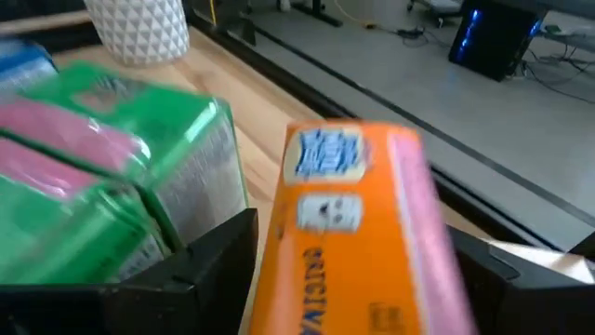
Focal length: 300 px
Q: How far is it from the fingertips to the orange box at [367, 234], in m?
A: 0.044 meters.
